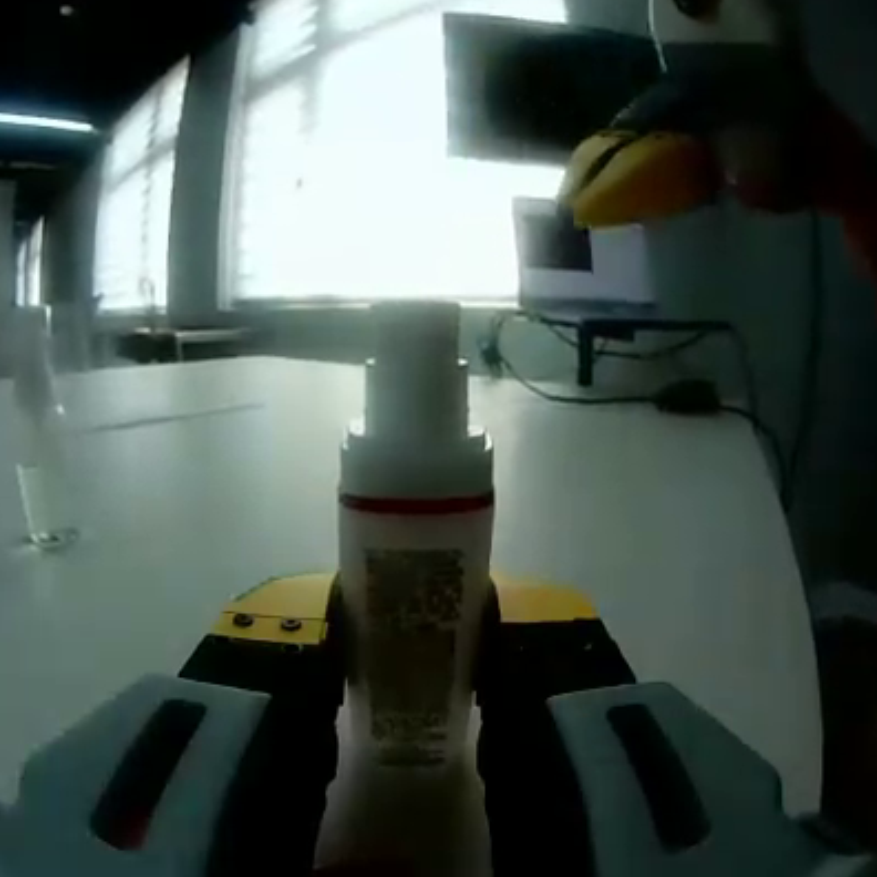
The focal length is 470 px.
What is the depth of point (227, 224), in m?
2.230
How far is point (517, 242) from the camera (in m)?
0.902
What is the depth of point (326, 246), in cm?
183.0
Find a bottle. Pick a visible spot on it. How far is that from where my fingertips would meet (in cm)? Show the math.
Where the fingertips would meet: pixel (384, 556), depth ≈ 12.4 cm
Bottle: pixel (415, 466), depth ≈ 7.7 cm
Ahead = object depth - fingertip depth = 7.7 - 12.4 = -4.7 cm
Right of the fingertips ≈ 0.6 cm
Down from the fingertips ≈ -3.5 cm
Straight-line distance = sqrt(ahead^2 + right^2 + down^2) = sqrt((-4.7)^2 + 0.6^2 + (-3.5)^2) = 5.9 cm
